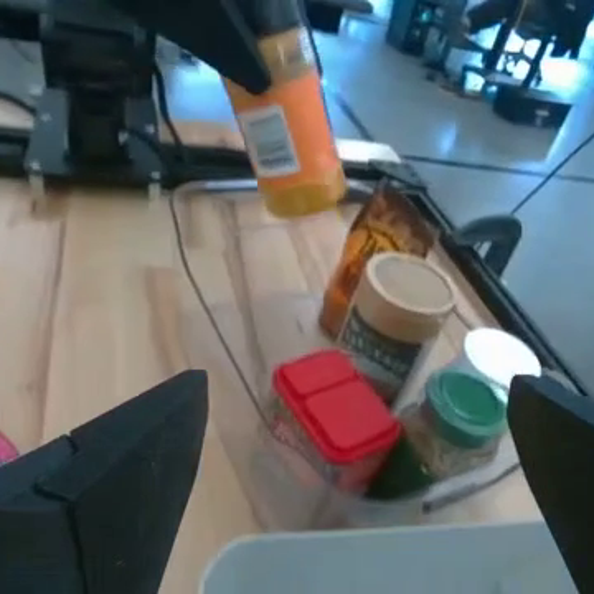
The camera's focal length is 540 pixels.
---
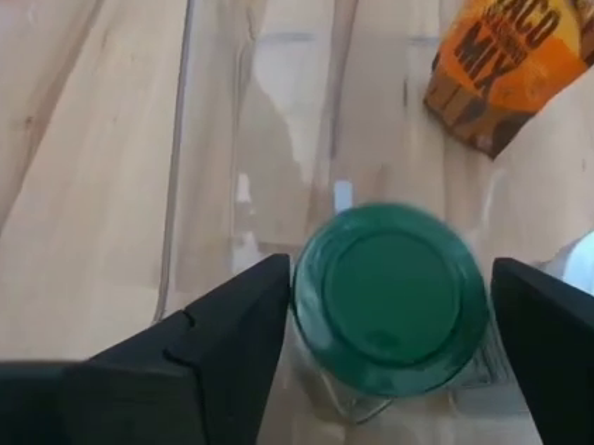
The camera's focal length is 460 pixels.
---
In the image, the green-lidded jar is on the right.
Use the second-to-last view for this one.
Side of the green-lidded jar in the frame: right.
